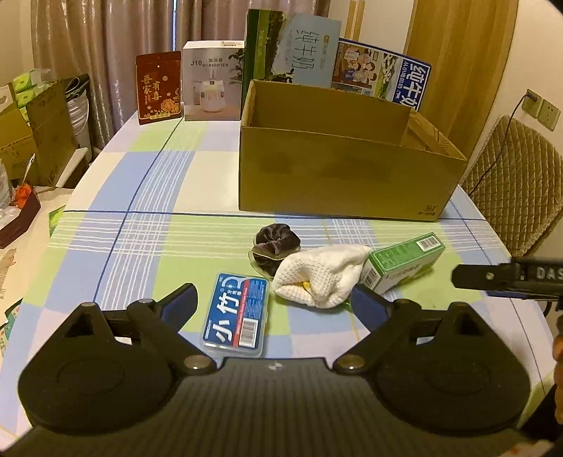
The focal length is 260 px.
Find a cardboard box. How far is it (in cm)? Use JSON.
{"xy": [319, 151], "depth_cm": 30.1}
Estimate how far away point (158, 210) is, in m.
0.353
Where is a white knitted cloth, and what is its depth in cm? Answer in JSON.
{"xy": [321, 276], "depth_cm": 23.9}
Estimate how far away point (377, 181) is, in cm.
33.3
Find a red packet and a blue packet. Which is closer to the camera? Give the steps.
Red packet: pixel (157, 70), depth ≈ 46.7 cm
Blue packet: pixel (237, 315), depth ≈ 22.4 cm
Comparison: 22.4 < 46.7
Closer to the camera: blue packet
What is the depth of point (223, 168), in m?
0.441
